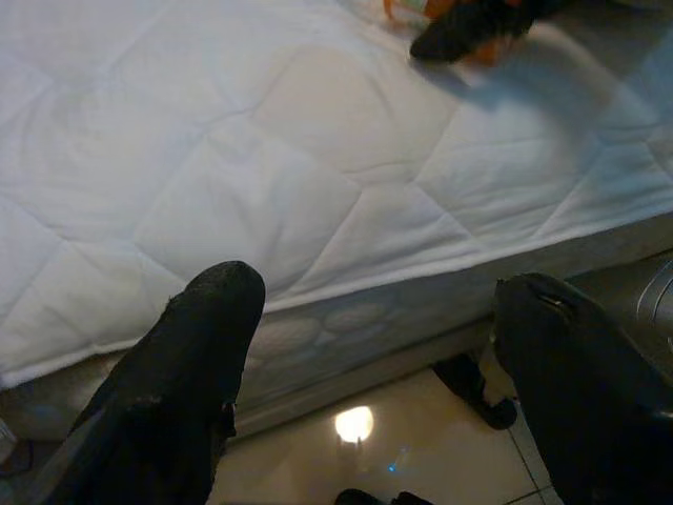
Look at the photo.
- Does the spot at pixel 279,281 sit beyond the 50 centimetres mark from the camera? Yes or no?
- no
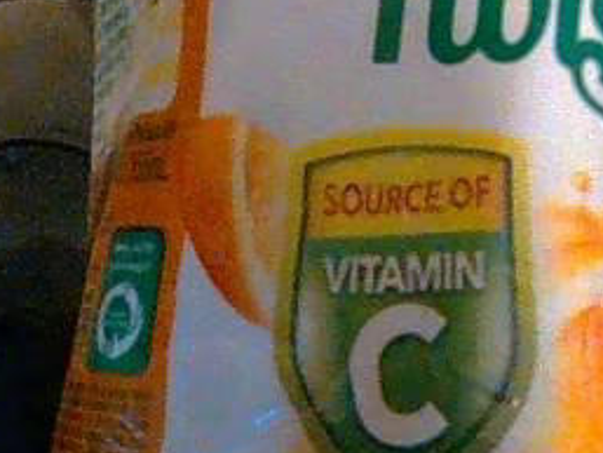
- Does the spot at pixel 130,364 sit beyond the 4 centimetres mark from the camera? Yes or no?
- yes
